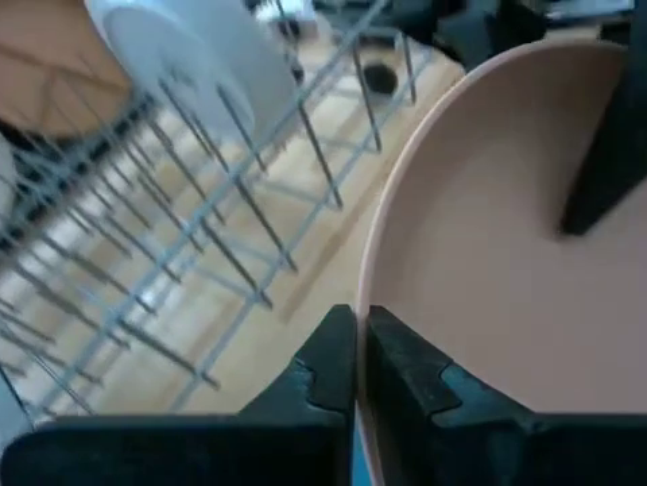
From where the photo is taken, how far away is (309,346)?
0.264 ft

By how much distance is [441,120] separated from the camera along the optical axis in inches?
4.70

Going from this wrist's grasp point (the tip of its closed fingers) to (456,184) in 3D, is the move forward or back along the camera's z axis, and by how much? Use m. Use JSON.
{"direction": "forward", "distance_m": 0.024}

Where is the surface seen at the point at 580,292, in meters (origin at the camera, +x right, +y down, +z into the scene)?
(0.089, 0.017, 0.151)

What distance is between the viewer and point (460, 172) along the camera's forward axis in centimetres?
13.4

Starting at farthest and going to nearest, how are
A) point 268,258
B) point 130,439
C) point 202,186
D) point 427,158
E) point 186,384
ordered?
1. point 202,186
2. point 268,258
3. point 186,384
4. point 427,158
5. point 130,439

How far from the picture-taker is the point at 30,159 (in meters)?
0.502

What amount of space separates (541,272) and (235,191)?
368 mm

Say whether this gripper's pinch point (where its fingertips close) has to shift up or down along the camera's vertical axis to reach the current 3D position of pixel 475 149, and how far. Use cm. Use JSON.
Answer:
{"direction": "up", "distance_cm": 4.9}

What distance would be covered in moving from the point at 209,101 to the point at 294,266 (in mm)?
155

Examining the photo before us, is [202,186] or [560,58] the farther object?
[202,186]

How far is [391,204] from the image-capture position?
11.5 centimetres

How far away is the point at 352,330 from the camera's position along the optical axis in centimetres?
9.0

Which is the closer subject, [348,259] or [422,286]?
[422,286]

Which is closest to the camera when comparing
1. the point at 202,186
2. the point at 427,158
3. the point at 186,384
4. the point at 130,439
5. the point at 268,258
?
the point at 130,439

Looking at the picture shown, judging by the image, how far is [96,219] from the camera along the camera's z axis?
0.510 m

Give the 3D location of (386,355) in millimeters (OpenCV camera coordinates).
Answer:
(11, 20, 79)

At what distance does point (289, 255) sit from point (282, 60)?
165 millimetres

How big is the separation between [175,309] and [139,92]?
32.5cm

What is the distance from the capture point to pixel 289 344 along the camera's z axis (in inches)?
13.58

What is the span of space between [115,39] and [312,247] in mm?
235

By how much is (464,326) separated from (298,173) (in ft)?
1.135

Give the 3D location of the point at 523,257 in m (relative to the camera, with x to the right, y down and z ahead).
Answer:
(0.067, 0.005, 0.146)

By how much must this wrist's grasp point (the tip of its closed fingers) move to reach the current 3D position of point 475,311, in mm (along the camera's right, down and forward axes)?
(38, 1, 26)

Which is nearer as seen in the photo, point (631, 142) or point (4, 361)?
point (631, 142)

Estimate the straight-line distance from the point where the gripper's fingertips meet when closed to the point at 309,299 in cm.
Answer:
25.7

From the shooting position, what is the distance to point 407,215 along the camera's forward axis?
0.124m
